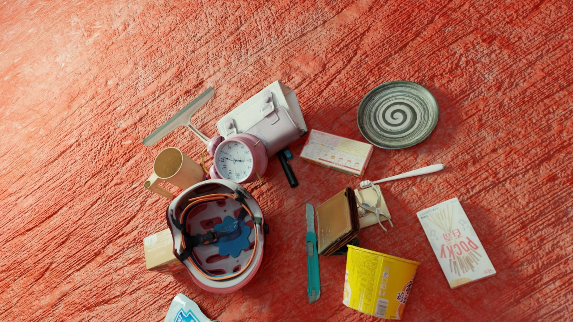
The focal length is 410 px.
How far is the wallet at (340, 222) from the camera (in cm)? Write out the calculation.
Edges: (349, 187), (323, 256)
Physical span across the view ≈ 14.8 cm
Span in the image = √((349 - 323)² + (256 - 187)²) = 74 px
Distance = focal length · physical span / span in the image = 410 · 14.8 / 74 = 82.0 cm
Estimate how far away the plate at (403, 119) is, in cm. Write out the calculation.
Edges: (356, 115), (439, 115)
Physical span across the view ≈ 18.6 cm
Span in the image = 439 - 356 = 83 px
Distance = focal length · physical span / span in the image = 410 · 18.6 / 83 = 91.9 cm
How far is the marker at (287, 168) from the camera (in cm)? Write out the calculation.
Edges: (279, 150), (295, 187)
Physical span across the view ≈ 9.5 cm
Span in the image = √((295 - 279)² + (187 - 150)²) = 40 px
Distance = focal length · physical span / span in the image = 410 · 9.5 / 40 = 97.4 cm
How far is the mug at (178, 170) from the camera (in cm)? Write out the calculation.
Edges: (155, 158), (203, 180)
Physical span across the view ≈ 13.3 cm
Span in the image = √((203 - 155)² + (180 - 158)²) = 53 px
Distance = focal length · physical span / span in the image = 410 · 13.3 / 53 = 102.9 cm
